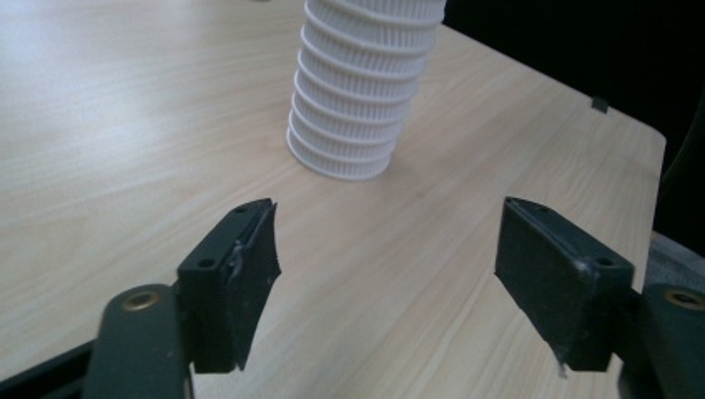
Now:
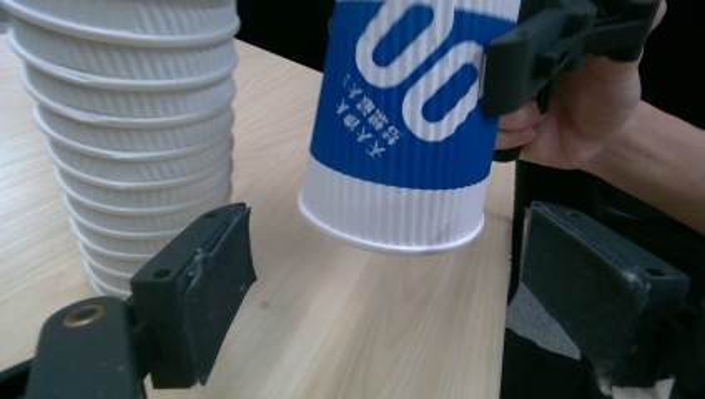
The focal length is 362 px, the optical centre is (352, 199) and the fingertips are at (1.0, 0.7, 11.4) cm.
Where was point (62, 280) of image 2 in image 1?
[268, 141]
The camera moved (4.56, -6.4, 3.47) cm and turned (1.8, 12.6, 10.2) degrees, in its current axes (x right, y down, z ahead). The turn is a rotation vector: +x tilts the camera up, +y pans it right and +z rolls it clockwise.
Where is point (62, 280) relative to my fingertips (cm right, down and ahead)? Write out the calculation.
Match in image 1: (268, 141)
Lens distortion: small
With the camera's turn undone = (268, 141) rotated by (-1.8, -12.6, -10.2) degrees = (170, 173)
Shift in x = 170 - 62 = 108 px
Pixels from centre = 170 - 352 = -182 px
Depth = (focal length × move right - pixels from centre × move ahead) / shift = (362 × 4.56 - (-182) × 3.47) / 108 = (1650.72 - (-631.54)) / 108 = 2282.26 / 108 = 21.1 cm
Right of the camera ≈ -17.1 cm
Down from the camera ≈ 4.7 cm
From the fingertips = (right, down, depth) - fingertips = (-17.1, 4.7, 21.1) - (1.0, 0.7, 11.4) = (-18.1, 4.0, 9.7) cm
Between the fingers? no
